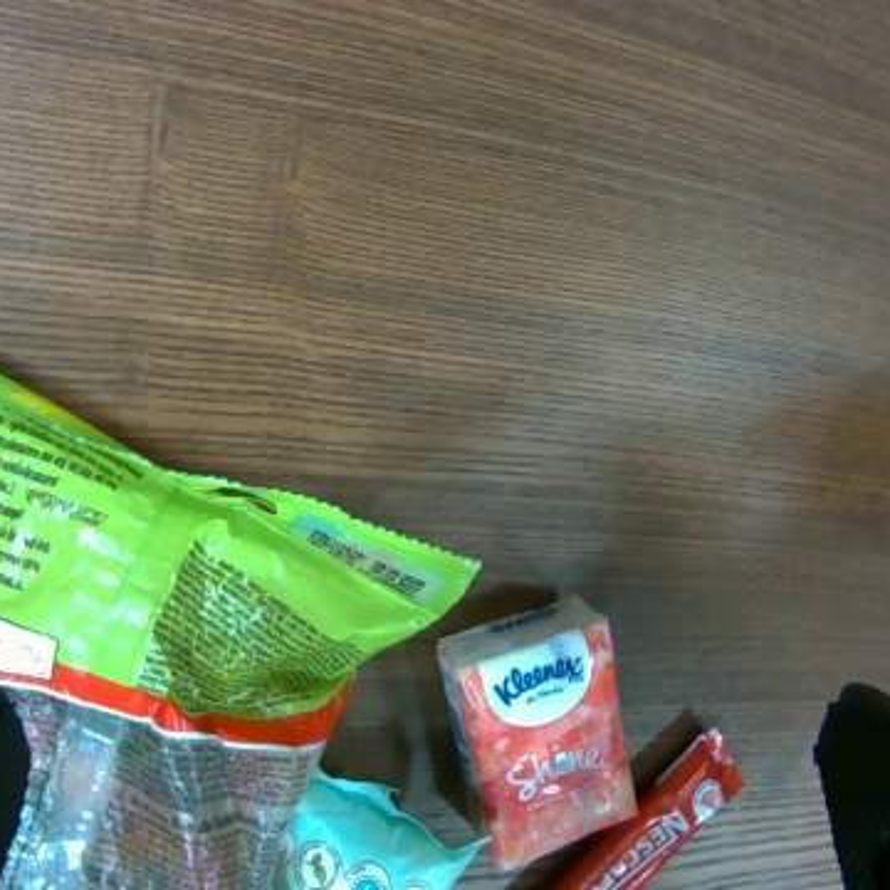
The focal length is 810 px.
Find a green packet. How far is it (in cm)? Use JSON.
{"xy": [169, 594], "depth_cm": 18.5}
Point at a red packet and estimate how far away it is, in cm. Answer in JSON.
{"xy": [527, 666], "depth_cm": 24.3}
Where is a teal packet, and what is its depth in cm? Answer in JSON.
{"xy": [357, 849], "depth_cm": 23.1}
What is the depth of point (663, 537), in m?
0.29
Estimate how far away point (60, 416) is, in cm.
19.5
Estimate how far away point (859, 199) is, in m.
0.31
